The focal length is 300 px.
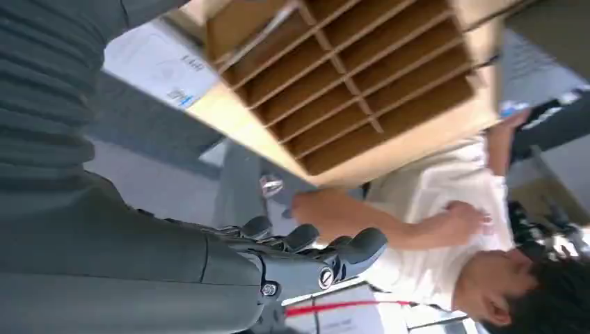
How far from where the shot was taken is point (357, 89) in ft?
1.01

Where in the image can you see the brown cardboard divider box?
[362, 76]
